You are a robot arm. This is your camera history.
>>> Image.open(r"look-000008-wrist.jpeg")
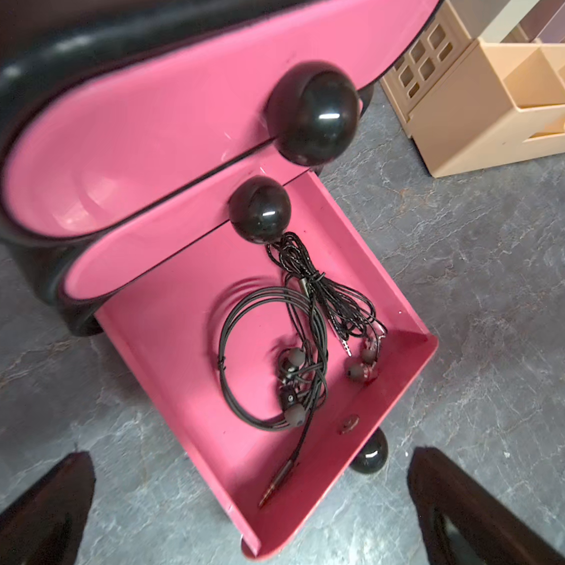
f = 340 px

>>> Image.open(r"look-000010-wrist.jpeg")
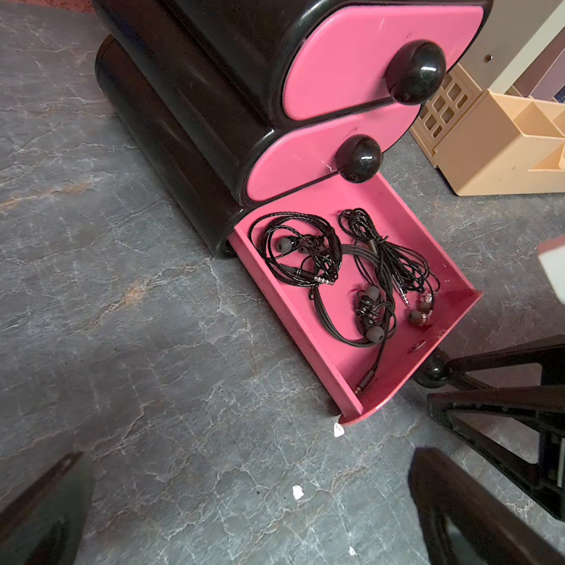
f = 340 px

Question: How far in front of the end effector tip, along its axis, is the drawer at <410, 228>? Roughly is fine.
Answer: 24cm.

